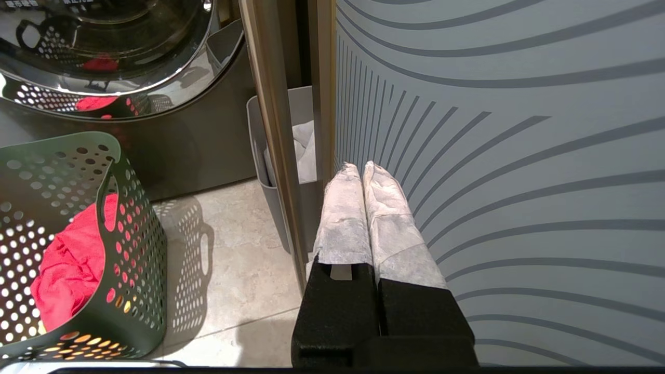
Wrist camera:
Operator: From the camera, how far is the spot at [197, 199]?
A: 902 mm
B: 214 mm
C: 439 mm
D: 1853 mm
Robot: A
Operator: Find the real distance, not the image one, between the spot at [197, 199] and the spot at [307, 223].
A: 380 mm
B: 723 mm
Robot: A
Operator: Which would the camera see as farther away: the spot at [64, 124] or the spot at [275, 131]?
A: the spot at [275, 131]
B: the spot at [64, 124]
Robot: B
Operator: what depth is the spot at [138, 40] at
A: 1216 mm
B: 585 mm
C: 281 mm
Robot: B
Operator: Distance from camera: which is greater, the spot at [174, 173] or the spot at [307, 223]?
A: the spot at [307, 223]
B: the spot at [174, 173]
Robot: B
